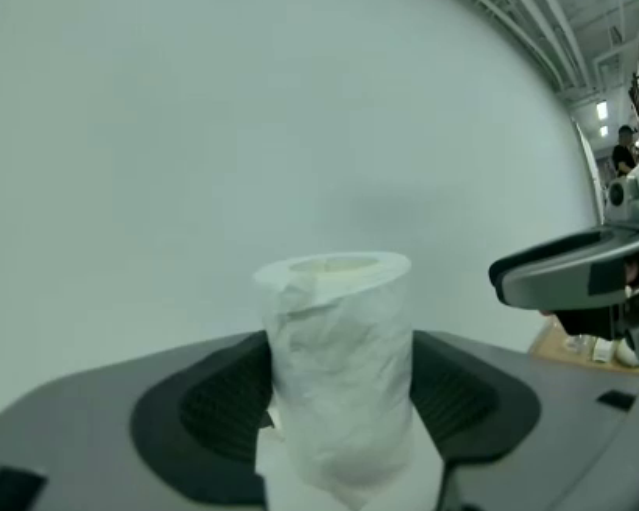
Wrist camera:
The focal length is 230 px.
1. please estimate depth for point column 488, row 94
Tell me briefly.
Depth: 669 millimeters.
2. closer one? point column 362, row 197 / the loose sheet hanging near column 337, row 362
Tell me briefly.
The loose sheet hanging near column 337, row 362, I think.
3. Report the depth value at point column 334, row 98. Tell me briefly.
Depth: 382 millimeters.
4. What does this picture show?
A gripper with dark pads holds a white paper roll upright in front of a plain pale wall, with part of another device and a person in the background at the right.
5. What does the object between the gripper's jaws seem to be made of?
It seems to be made of soft, thin white paper.
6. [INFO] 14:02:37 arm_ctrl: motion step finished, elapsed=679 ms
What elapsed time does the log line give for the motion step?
The log line gives an elapsed time of 679 ms.
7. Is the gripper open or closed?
Closed around an object
